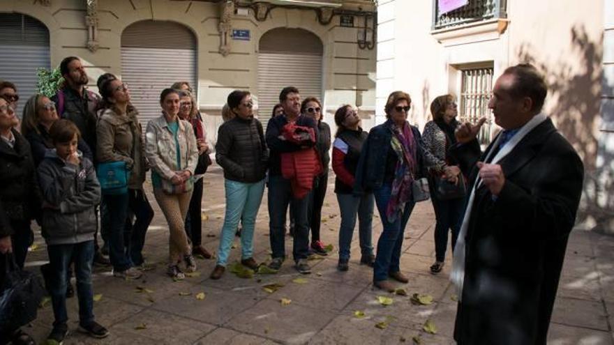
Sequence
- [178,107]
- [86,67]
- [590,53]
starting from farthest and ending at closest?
[86,67]
[590,53]
[178,107]

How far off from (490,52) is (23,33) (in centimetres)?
1217

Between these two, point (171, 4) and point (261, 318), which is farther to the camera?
point (171, 4)

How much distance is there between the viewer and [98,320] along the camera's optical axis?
180 inches

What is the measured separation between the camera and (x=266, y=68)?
1825 cm

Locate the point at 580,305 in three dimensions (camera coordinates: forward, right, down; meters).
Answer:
(5.04, 2.38, 1.16)

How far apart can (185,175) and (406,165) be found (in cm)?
206

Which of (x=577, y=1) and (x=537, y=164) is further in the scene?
(x=577, y=1)

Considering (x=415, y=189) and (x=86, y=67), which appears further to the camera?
(x=86, y=67)

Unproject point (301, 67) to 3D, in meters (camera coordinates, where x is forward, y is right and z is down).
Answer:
(18.84, -0.17, -3.41)

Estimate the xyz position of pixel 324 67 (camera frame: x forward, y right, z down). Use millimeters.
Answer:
(18938, 582, -3424)

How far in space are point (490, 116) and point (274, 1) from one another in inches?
379

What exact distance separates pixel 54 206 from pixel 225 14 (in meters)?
13.8

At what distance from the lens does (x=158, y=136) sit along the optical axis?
213 inches

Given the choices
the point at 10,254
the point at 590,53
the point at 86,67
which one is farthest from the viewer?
the point at 86,67

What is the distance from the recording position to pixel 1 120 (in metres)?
4.02

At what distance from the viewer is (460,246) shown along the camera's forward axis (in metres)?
2.89

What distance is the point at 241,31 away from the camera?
17406 millimetres

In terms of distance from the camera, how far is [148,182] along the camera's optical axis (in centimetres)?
1163

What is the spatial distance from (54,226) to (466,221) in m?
2.82

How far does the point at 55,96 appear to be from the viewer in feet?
18.2

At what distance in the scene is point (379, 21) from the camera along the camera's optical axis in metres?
12.4

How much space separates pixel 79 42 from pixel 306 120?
39.5 ft
